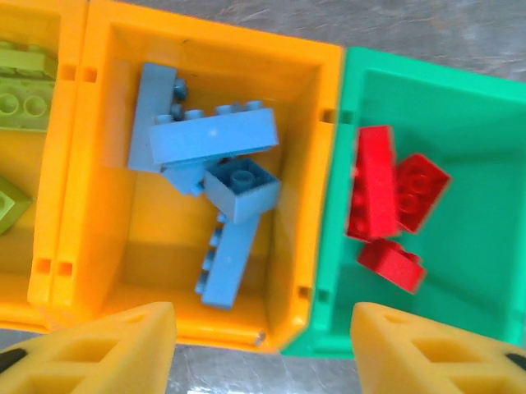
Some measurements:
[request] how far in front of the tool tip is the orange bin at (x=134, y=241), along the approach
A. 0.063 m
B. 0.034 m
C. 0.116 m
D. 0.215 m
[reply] C.
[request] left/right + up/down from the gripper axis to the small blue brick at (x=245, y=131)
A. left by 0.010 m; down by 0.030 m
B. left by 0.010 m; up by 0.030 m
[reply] B.
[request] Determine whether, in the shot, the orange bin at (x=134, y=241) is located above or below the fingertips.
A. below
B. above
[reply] B.
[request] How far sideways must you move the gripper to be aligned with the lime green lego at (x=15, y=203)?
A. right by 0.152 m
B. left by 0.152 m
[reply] B.
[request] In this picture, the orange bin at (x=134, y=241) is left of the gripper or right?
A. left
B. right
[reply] A.
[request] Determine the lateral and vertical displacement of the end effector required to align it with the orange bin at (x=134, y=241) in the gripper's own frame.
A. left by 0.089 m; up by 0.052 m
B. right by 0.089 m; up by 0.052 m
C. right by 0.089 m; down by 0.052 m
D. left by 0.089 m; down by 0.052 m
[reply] D.
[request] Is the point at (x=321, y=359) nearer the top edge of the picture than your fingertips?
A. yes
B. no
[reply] B.
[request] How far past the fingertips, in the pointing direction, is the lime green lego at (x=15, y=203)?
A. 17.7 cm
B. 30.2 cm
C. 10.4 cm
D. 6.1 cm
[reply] C.
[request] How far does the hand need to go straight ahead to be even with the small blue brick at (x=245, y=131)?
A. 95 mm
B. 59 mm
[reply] A.
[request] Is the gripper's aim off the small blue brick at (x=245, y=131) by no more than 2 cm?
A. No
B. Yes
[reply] A.
